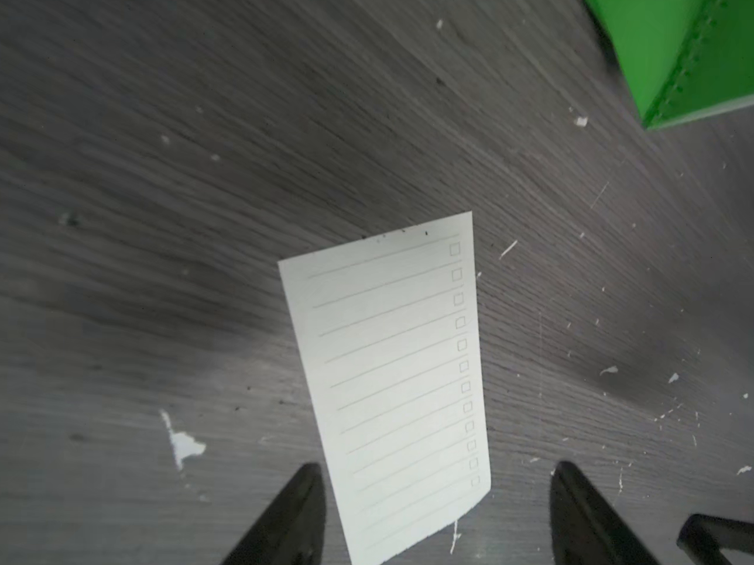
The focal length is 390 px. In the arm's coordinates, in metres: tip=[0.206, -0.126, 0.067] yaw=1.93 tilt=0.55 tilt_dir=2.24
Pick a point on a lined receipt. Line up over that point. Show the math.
Lined receipt: at (383, 293)
Going straight down, the gripper lands at: (357, 375)
Offset right in the image: about 0.010 m
Offset up in the image: about 0.027 m
Image right, in the arm's axes = (cos(yaw), sin(yaw)) = (cos(1.93), sin(1.93)) = (-0.352, 0.936)
Image up, in the arm's axes = (-sin(yaw), cos(yaw)) = (-0.936, -0.352)
Move = offset right * image right + offset up * image up = 0.010 * (-0.352, 0.936) + 0.027 * (-0.936, -0.352) = (-0.029, 0.000) m
Target = tip + move = (0.206, -0.126) + (-0.029, 0.000) = (0.177, -0.126) m
Distance to move = sqrt((-0.029)^2 + 0.000^2) = 0.029 m
Already lined up (within 0.02 m)? 0.029 >= 0.02, so no
